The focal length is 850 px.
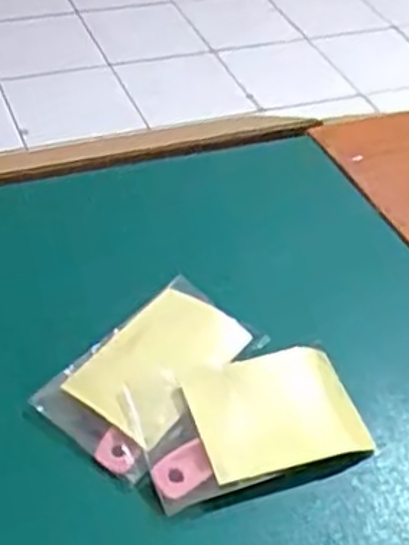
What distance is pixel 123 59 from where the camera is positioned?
2.289m

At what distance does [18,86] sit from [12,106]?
0.191 ft

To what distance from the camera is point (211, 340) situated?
0.468 metres

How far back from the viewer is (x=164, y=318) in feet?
1.572

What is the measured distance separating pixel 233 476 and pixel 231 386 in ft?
0.165

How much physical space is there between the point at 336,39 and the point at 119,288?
2.125 meters

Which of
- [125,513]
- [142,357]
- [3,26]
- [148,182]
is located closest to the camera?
[125,513]

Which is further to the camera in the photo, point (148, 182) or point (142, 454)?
point (148, 182)

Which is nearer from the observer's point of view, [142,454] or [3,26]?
[142,454]

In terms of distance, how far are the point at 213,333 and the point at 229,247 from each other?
0.095 metres

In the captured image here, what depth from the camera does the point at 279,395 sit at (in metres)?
0.444

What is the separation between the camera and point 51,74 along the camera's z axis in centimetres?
221.5

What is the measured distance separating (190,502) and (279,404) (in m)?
0.066

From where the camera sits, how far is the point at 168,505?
1.357 ft

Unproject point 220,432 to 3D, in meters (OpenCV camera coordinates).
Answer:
(0.007, 0.079, 0.431)

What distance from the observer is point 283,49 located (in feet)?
7.872

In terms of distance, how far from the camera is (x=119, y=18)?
244.4 centimetres

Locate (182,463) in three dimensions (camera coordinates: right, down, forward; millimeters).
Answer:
(-11, 92, 424)

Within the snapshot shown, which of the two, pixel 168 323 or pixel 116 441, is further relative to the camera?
pixel 168 323

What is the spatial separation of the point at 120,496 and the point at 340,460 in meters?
0.111

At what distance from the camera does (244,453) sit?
423 mm

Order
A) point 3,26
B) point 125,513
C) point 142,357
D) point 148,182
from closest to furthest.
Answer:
1. point 125,513
2. point 142,357
3. point 148,182
4. point 3,26

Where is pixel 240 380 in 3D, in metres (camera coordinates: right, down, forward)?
(0.019, 0.056, 0.454)
